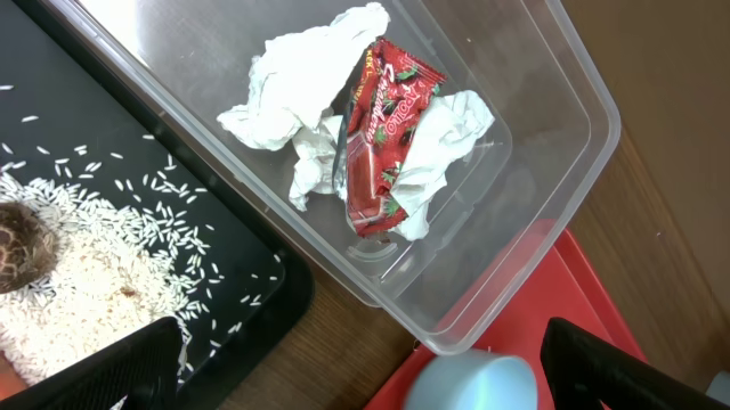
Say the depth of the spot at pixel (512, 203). Around 25.6 cm.
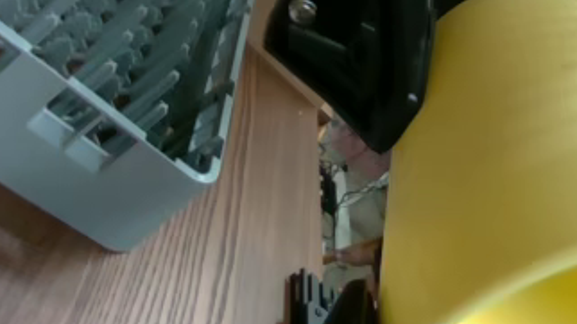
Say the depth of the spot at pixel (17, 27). Around 52.9 cm.
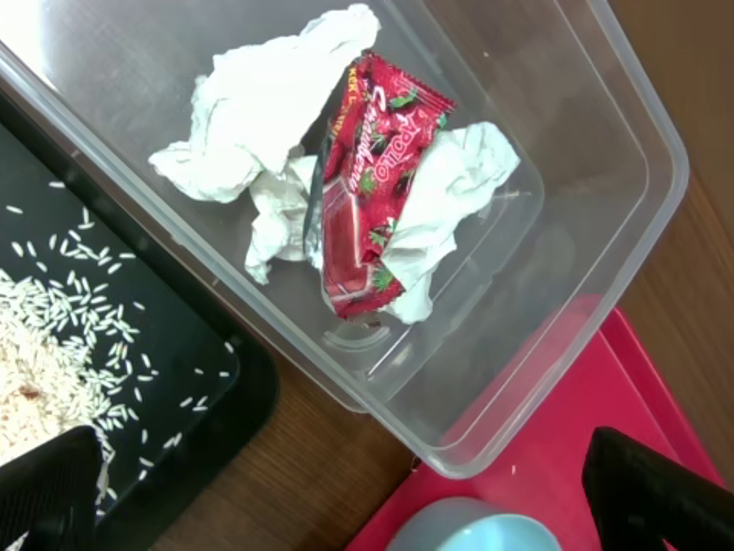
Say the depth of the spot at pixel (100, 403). Around 22.7 cm.
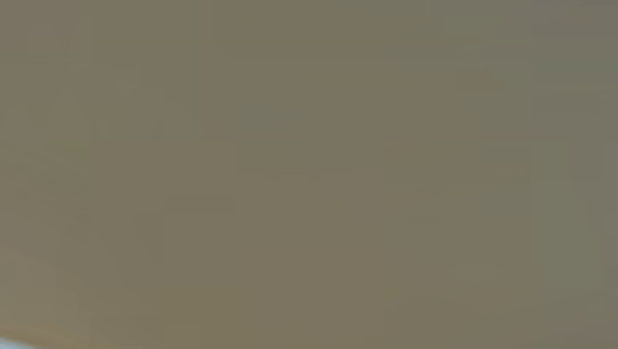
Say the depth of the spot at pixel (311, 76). Around 57.9 cm.
